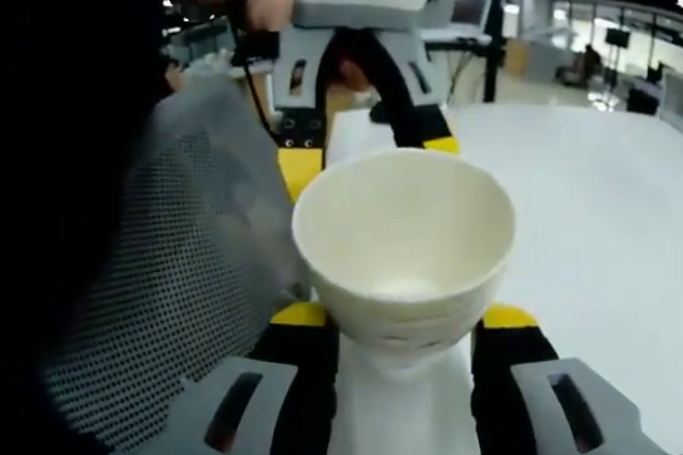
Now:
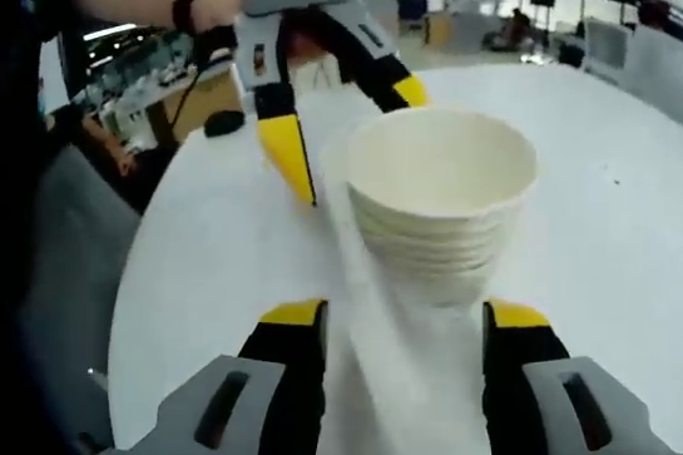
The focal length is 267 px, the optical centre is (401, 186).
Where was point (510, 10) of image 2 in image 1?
[583, 45]
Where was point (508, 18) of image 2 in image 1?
[580, 53]
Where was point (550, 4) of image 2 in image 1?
[623, 45]
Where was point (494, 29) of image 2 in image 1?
[566, 63]
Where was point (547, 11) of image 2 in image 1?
[617, 51]
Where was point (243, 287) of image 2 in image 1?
[555, 290]
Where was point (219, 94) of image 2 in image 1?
hidden
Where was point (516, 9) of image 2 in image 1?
[589, 45]
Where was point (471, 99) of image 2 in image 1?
[617, 143]
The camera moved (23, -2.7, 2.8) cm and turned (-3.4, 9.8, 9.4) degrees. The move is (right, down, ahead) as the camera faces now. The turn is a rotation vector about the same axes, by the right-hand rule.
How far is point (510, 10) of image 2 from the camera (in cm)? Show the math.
Same point in image 1: (583, 45)
Lens distortion: too large to triangulate
Depth ≈ 423.2 cm
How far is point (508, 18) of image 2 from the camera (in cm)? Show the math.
Same point in image 1: (580, 53)
Lens distortion: too large to triangulate
Depth ≈ 424.9 cm
